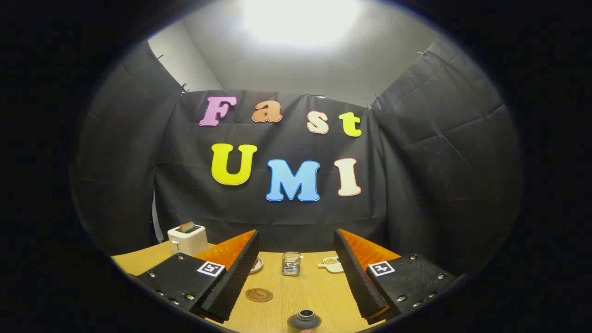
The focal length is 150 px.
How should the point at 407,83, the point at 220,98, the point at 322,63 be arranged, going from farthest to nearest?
the point at 322,63, the point at 220,98, the point at 407,83

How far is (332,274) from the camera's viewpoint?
0.464 meters

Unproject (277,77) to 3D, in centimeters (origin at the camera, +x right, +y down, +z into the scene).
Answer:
(-30.0, -150.4, 169.3)

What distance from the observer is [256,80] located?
68.64 inches

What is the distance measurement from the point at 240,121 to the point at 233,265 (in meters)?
1.125

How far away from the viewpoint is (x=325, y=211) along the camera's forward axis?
869 mm

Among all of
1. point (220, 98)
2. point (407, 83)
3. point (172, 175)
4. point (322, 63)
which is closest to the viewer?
point (407, 83)

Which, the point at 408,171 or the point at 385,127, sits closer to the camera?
the point at 408,171

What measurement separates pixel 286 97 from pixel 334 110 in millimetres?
402

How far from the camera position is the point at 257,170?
0.926 meters

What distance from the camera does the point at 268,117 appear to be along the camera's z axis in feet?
3.384

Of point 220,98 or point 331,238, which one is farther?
point 220,98

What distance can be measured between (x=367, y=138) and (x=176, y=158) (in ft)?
4.762

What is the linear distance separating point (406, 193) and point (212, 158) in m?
1.244

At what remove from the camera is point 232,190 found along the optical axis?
34.91 inches

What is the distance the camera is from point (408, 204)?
0.643 metres

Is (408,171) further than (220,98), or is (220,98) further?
(220,98)

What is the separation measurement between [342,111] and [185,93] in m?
1.569

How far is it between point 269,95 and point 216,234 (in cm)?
126.7

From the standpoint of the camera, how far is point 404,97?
69.2cm

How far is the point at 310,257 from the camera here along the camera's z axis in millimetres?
642

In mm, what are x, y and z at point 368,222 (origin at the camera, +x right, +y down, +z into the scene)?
(432, 360, 834)

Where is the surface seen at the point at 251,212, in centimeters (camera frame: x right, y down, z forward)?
(-29.0, 27.8, 86.3)
